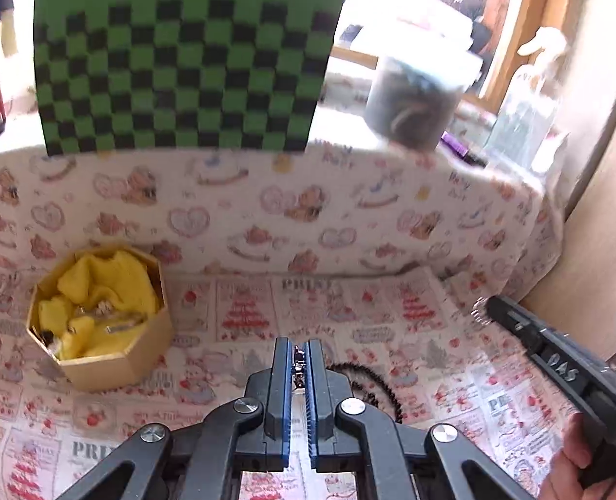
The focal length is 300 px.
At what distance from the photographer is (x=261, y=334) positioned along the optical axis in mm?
242

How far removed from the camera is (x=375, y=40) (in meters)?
0.306

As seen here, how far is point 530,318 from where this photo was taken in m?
0.157

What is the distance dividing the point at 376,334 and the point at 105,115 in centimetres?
27.5

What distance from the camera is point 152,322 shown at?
177mm

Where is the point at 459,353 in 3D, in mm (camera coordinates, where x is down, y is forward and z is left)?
(102, 264, -156)

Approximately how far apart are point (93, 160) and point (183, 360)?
6.54 inches

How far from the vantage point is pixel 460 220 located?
295 mm

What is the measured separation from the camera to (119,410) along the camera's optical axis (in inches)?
6.25

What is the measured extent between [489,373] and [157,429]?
299mm

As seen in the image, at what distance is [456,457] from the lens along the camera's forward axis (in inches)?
1.94

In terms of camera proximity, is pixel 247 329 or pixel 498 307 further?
pixel 247 329

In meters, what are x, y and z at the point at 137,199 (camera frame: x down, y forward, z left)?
(-0.041, 0.204, 0.132)

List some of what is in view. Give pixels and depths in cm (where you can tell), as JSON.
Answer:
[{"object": "green checked box", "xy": [183, 62], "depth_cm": 12.5}, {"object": "grey tub", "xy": [417, 101], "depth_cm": 21.9}, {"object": "tan hexagonal box", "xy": [101, 315], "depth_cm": 19.9}, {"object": "black bead bracelet", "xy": [371, 381]}]

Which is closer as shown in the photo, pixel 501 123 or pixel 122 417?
pixel 122 417

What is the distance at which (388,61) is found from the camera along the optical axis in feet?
0.703

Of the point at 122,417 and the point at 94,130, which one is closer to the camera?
the point at 94,130

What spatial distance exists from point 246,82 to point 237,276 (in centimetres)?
18.9
